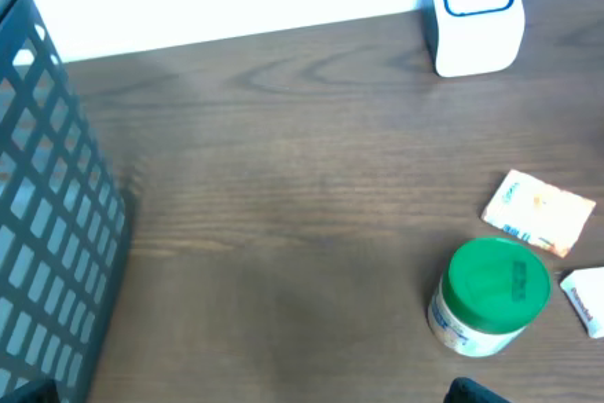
the green-lidded jar near (490, 297) lateral offset: Right 16.5 cm.
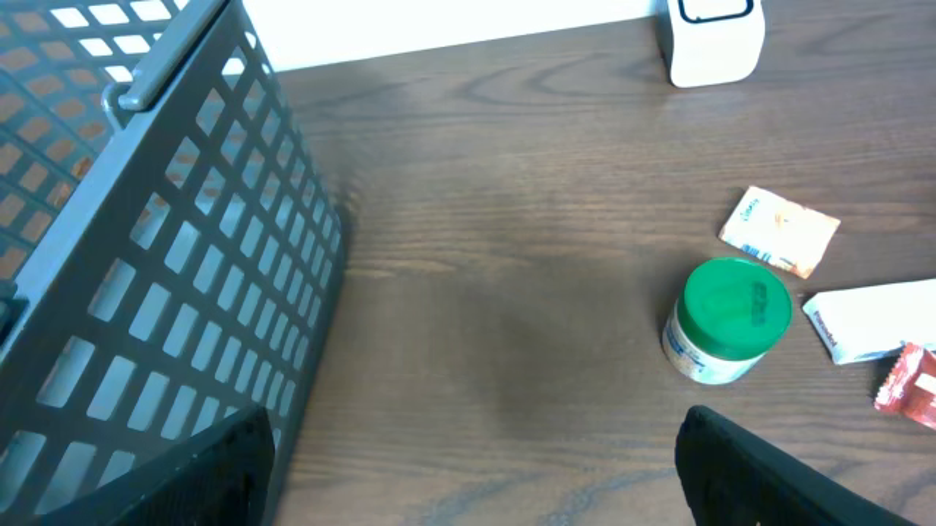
the long white package near (869, 319) lateral offset: Right 29.2 cm.
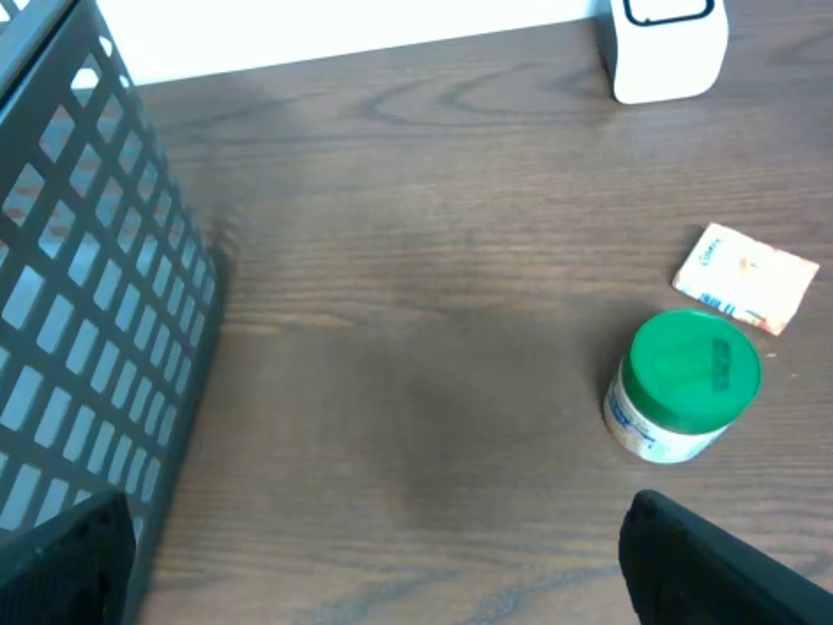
the green-lidded jar near (683, 387) lateral offset: Right 16.5 cm.
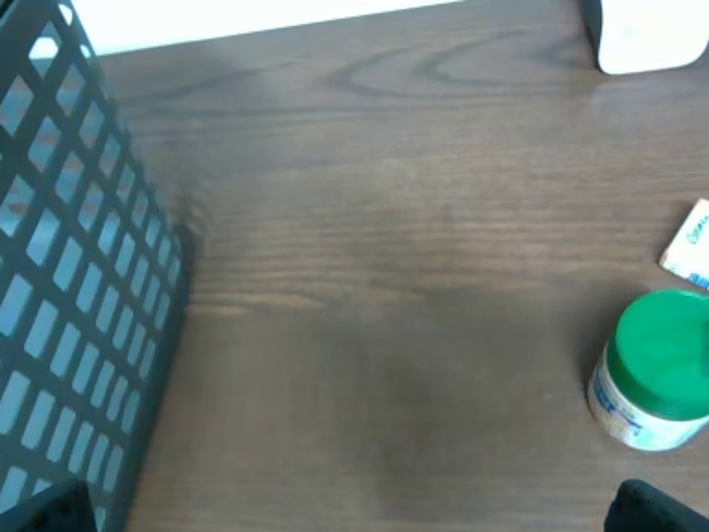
the green-lidded jar near (671, 372) lateral offset: Right 16.2 cm.
